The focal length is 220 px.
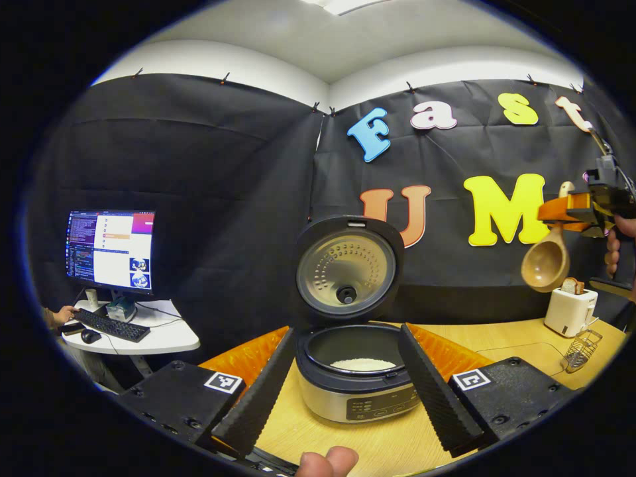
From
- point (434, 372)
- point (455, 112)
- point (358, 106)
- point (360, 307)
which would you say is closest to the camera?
point (434, 372)

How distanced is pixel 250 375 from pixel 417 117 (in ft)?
3.440

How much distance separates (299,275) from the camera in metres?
0.347

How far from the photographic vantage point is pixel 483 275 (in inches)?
20.74

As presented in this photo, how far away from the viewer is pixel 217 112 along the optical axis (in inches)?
28.61

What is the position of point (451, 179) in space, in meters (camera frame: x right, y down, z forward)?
(0.480, -0.253, 0.629)

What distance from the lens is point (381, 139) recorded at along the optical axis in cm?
83.7

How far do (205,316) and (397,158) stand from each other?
113.3 centimetres

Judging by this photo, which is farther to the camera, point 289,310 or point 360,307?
point 289,310

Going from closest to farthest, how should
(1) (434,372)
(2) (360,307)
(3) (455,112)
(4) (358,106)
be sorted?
(1) (434,372)
(2) (360,307)
(3) (455,112)
(4) (358,106)

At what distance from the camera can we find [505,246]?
0.482 metres

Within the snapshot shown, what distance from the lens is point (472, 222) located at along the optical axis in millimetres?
569

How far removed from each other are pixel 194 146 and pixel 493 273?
4.144 feet

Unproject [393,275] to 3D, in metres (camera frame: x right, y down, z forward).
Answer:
(0.146, 0.083, 0.387)

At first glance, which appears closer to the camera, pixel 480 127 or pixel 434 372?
pixel 434 372

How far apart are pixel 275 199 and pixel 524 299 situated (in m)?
1.110

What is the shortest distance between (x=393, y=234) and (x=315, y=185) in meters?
0.725

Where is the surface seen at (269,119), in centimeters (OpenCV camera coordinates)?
(-26.9, -67.3, 88.6)

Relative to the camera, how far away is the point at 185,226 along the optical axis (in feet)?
2.437

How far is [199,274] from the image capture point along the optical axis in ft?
2.594

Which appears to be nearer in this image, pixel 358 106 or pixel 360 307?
pixel 360 307

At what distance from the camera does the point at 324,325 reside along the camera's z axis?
0.394 metres

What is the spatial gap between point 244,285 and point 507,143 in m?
1.248
